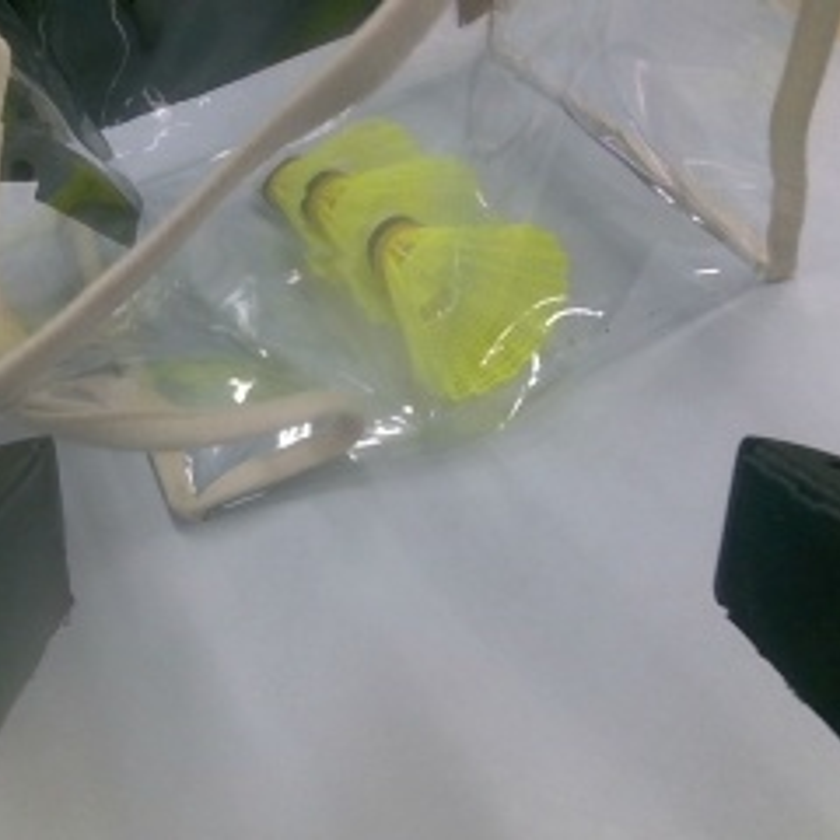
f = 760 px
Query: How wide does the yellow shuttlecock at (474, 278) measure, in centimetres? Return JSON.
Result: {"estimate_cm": 5.9}
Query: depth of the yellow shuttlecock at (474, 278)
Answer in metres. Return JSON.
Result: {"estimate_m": 0.245}
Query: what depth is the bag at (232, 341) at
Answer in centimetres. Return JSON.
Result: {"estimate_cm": 30.7}
